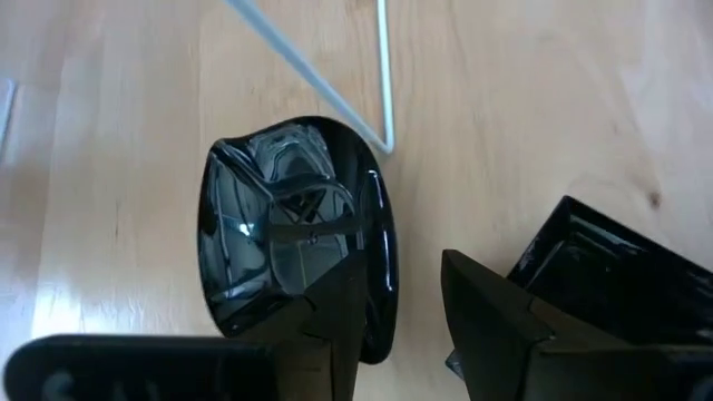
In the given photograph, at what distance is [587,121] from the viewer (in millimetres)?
124

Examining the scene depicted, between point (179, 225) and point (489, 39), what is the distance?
6.87 inches

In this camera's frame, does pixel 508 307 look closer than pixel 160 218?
Yes

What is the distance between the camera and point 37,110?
277mm

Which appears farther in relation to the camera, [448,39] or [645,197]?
[448,39]

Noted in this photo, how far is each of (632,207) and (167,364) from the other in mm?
133

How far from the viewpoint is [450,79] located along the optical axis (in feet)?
0.482

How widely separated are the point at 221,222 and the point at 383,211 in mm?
70

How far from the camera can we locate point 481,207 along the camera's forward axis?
0.133m

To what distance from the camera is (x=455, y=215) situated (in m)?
0.136

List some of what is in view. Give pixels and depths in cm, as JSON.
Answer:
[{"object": "mini shaped plates", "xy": [295, 262], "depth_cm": 14.5}]

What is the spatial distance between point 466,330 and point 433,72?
0.108 meters

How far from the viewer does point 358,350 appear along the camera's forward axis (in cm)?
9.3

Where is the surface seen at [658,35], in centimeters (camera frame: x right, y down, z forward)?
(10.1, -5.7, 12.1)

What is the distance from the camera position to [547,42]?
134 millimetres

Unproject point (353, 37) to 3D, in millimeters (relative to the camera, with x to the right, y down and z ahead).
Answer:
(-3, -79, 171)

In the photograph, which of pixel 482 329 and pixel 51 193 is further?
pixel 51 193

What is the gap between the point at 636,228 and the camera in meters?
0.112
